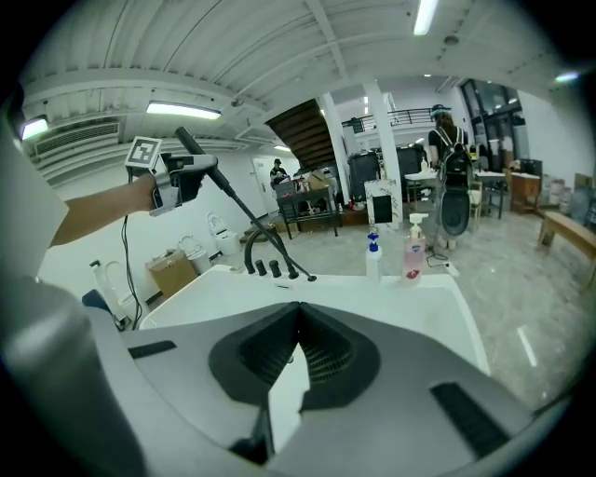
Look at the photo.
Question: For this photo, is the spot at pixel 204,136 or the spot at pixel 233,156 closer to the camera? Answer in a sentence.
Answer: I'd say the spot at pixel 204,136.

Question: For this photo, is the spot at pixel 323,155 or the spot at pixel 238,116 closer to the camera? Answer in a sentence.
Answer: I'd say the spot at pixel 238,116.

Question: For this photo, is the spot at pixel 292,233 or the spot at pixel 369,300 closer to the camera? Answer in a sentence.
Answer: I'd say the spot at pixel 369,300.

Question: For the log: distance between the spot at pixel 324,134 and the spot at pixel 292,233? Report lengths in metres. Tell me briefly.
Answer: 2.72 m

